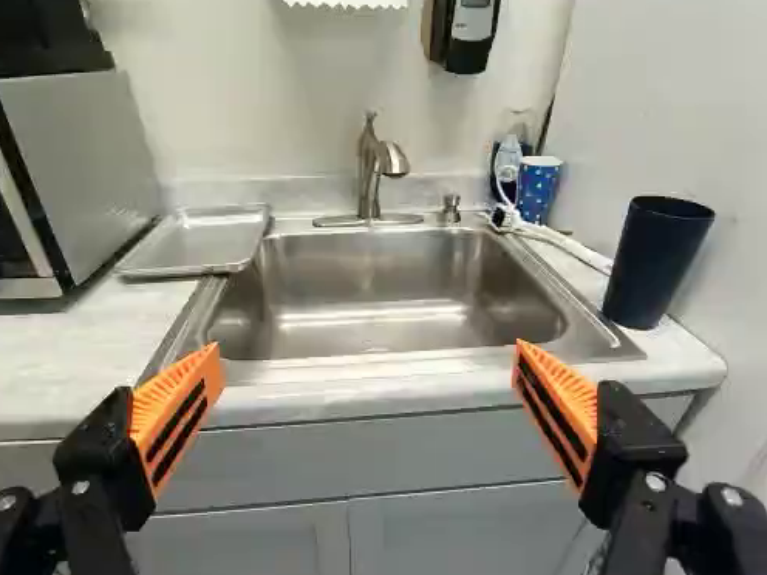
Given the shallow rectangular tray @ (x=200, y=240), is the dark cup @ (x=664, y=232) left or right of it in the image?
Right.
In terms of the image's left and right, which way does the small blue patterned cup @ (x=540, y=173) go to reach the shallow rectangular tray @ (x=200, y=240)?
Left.
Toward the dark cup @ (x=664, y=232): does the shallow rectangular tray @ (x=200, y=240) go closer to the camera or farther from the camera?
Closer.
